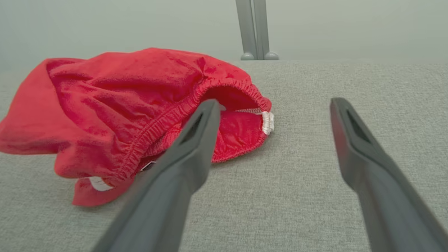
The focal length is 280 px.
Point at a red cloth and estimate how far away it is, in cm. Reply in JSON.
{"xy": [103, 107], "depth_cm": 21.4}
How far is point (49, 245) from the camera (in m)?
0.218
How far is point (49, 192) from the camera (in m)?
0.259
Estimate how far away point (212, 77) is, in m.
0.283
